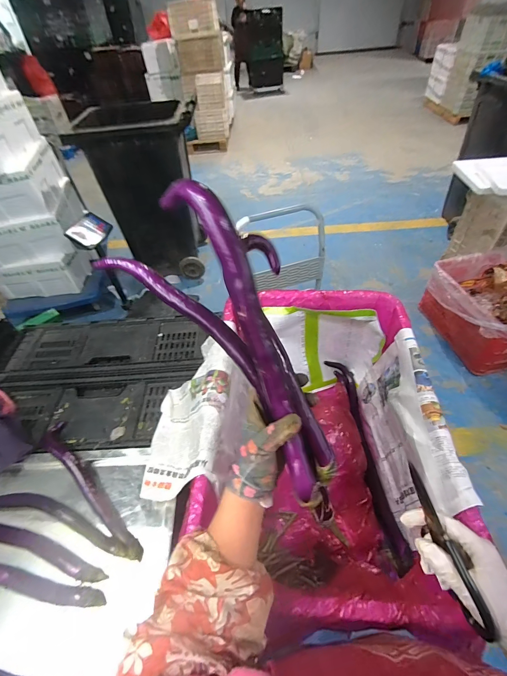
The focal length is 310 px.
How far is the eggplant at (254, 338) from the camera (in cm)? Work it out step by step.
Opposite edges: (175, 181), (316, 482)
Physical size ~ 36.0 cm
Size in the image = sqrt((316 - 175)**2 + (482 - 181)**2) = 332 px
Depth = focal length * physical size / size in the image = 310 * 36.0 / 332 = 33.6 cm
